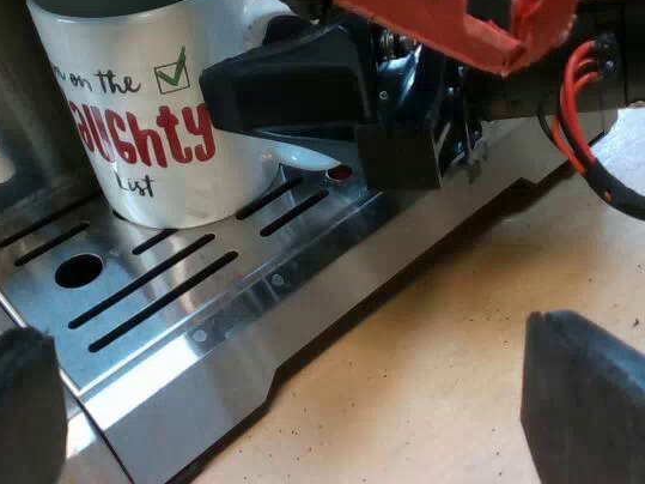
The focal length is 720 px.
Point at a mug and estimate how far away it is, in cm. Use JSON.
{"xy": [133, 16], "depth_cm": 23.6}
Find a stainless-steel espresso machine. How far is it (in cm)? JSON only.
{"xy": [5, 241], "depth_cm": 31.0}
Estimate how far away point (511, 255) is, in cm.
34.0
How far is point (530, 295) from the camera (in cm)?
32.1
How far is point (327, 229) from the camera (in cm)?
29.1
